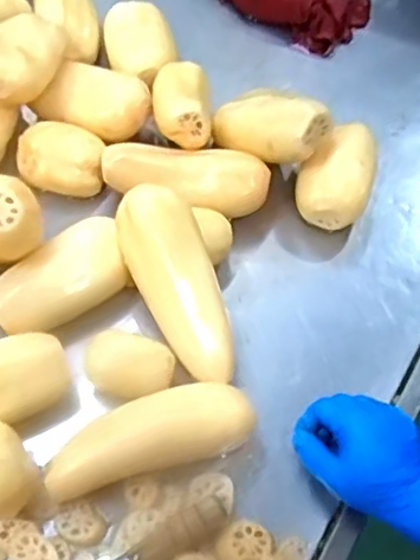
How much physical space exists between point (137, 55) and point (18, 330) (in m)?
0.368

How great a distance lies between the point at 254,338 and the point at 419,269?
0.188 m

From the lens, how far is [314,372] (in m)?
0.651

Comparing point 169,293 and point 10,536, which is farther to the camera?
point 169,293

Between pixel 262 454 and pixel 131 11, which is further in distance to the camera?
pixel 131 11

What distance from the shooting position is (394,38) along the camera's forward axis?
2.893 ft

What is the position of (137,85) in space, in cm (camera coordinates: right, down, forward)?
(-7.8, -20.9, 76.0)

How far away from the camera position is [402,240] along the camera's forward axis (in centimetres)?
72.5

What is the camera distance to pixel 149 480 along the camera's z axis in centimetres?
58.0

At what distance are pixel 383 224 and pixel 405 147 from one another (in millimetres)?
115

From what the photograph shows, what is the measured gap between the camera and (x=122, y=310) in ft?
2.135

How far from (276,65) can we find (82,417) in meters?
0.486

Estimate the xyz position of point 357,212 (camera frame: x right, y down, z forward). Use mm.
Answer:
(152, -68, 702)

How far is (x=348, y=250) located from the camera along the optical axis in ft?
2.371

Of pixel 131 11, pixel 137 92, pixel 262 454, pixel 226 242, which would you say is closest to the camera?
pixel 262 454

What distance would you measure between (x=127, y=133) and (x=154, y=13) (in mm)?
188

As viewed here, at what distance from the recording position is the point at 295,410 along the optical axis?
634 millimetres

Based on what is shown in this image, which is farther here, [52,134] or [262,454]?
[52,134]

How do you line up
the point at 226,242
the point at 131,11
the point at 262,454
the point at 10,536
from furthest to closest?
the point at 131,11 > the point at 226,242 > the point at 262,454 > the point at 10,536

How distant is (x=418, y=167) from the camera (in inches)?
30.73

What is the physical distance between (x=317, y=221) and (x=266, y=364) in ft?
0.533

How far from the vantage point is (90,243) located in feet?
2.147

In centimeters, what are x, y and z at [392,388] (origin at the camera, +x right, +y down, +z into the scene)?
(17.1, 10.2, 62.9)
